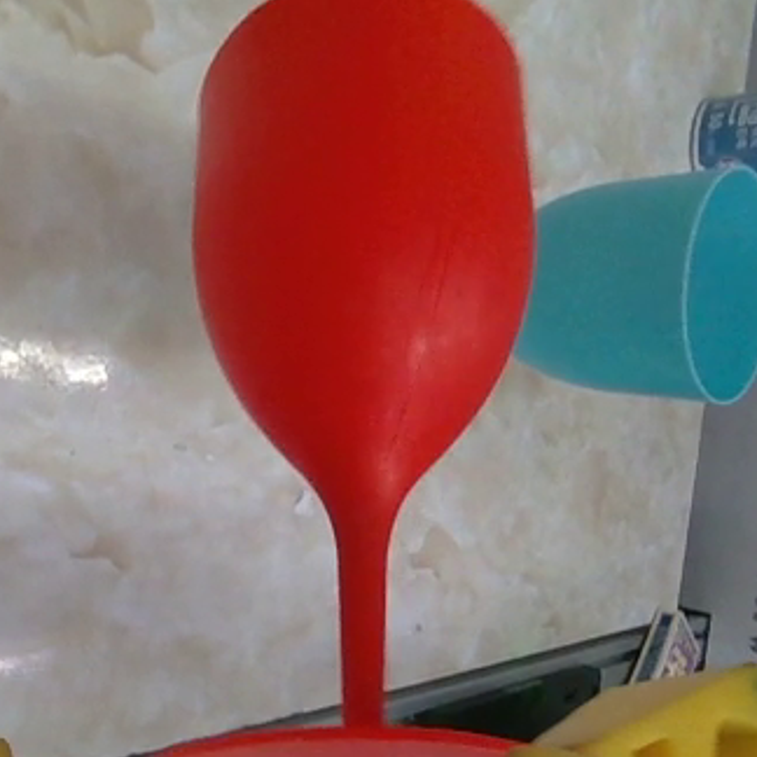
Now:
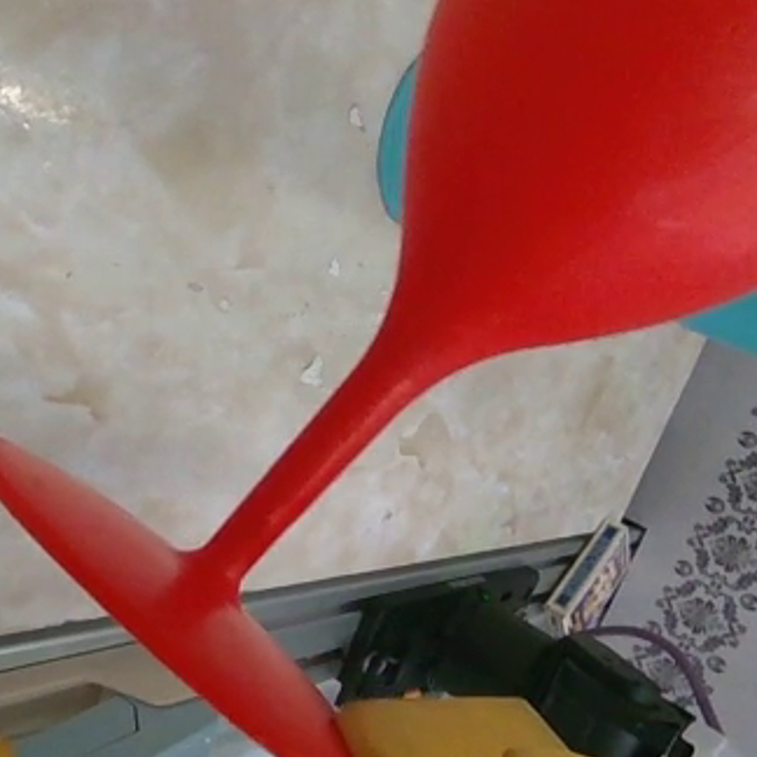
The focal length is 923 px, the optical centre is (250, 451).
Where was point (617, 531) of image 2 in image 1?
[674, 618]
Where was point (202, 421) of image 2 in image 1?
[213, 559]
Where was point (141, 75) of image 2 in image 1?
[100, 294]
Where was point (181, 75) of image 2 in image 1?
[131, 288]
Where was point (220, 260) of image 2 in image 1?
[197, 422]
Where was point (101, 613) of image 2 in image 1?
[160, 744]
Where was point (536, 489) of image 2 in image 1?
[568, 586]
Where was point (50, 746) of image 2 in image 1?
out of view
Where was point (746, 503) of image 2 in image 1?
out of view
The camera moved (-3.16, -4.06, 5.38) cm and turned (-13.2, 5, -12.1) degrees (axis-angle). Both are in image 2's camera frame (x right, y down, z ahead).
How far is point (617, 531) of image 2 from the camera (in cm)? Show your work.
Same point in image 1: (674, 618)
Lens distortion: small
Without the rotation = (674, 618) rotated by (13.2, -5, 12.1) degrees = (552, 475)
Shift in x = 552 − 617 = -65 px
Pixels from centre = 552 − 250 = 302 px
Depth = (focal length × move right − pixels from centre × move ahead) / shift = (923 × (-3.16) − 302 × 5.38) / (-65) = (-2916.68 − 1624.76) / (-65) = -4541.44 / (-65) = 69.9 cm
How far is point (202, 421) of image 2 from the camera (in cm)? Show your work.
Same point in image 1: (213, 559)
Lens distortion: small
Without the rotation = (213, 559) rotated by (13.2, -5, 12.1) degrees = (133, 328)
Shift in y = 328 − 421 = -93 px
Pixels from centre = 328 − 451 = -123 px
Depth = (focal length × move down − pixels from centre × move ahead) / shift = (923 × (-4.06) − (-123) × 5.38) / (-93) = (-3747.38 − (-661.74)) / (-93) = -3085.64 / (-93) = 33.2 cm
